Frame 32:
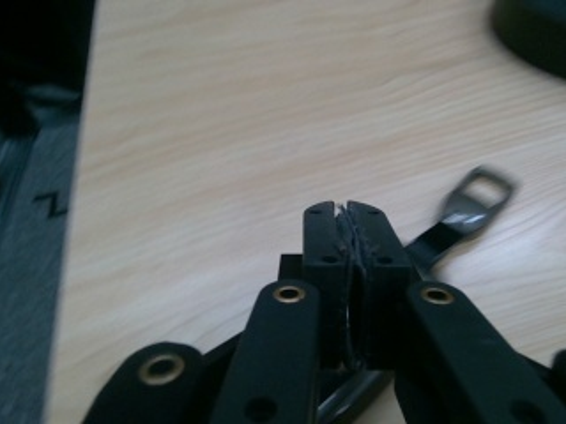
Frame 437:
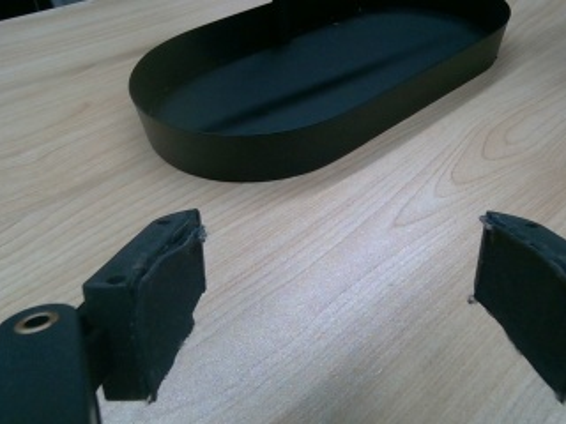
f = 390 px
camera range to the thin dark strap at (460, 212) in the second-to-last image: 6.3 inches.
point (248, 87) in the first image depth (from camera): 9.5 inches.
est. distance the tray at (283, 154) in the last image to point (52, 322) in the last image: 5.7 inches.
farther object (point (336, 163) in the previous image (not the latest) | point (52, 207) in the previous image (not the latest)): Point (52, 207) in the previous image (not the latest).
